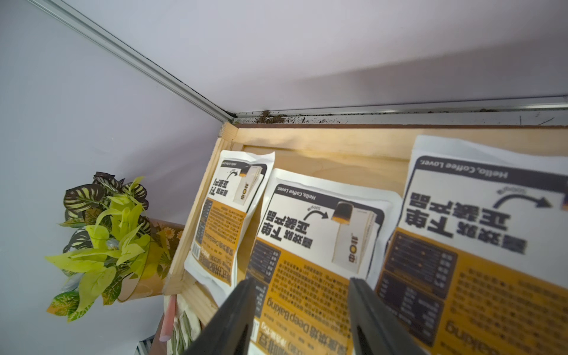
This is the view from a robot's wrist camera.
Question: Point [230, 117] is less than 30 cm from camera, true? Answer in JSON.
Answer: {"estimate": false}

Question: Point [458, 83] is less than 60 cm from camera, true? Answer in JSON.
Answer: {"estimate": true}

Question: Point [124, 120] is less than 80 cm from camera, true? Answer in JSON.
Answer: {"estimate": true}

Question: Point [322, 23] is less than 50 cm from camera, true? Answer in JSON.
Answer: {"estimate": true}

Question: Point [239, 303] is less than 20 cm from camera, true? Answer in JSON.
Answer: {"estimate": true}

Question: Point [246, 76] is less than 20 cm from camera, true? Answer in JSON.
Answer: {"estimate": false}

